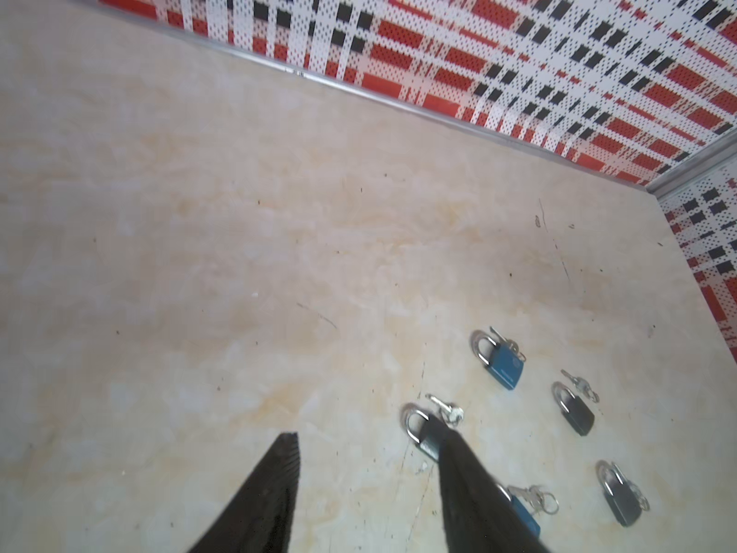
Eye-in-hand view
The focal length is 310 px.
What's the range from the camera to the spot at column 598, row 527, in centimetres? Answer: 33.1 cm
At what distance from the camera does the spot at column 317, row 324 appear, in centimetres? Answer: 31.5 cm
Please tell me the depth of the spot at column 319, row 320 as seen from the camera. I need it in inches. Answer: 12.5 in
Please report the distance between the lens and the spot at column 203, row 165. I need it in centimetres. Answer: 34.0 cm
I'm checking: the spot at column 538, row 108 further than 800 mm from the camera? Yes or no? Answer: No
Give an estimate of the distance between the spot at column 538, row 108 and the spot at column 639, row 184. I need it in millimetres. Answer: 339 mm
